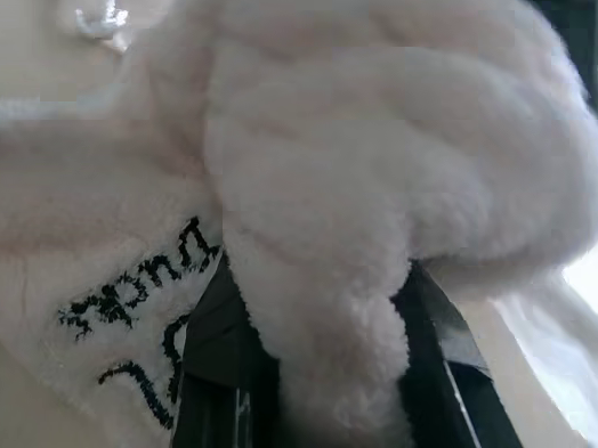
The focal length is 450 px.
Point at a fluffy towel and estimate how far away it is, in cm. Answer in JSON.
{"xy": [341, 128], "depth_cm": 6.1}
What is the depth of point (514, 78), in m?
0.061
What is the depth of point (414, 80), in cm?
6.0
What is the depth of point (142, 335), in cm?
9.3
